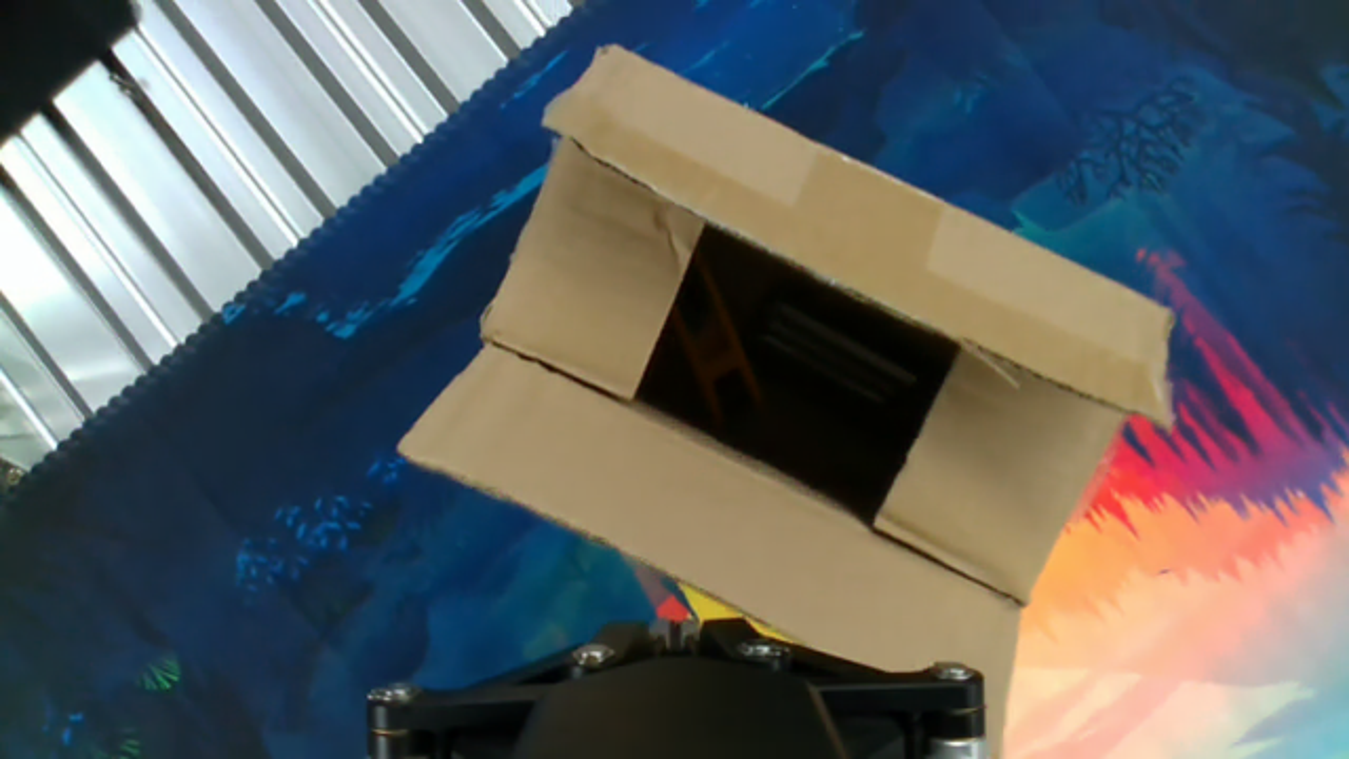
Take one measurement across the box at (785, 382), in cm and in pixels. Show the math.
True size ≈ 20.4 cm
Opposite edges: (516, 252), (1065, 518)
Apparent size = sqrt((1065 - 516)^2 + (518 - 252)^2) = 610 px
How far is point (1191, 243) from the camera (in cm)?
44.9
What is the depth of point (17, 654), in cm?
47.7
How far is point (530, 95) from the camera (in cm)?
46.3
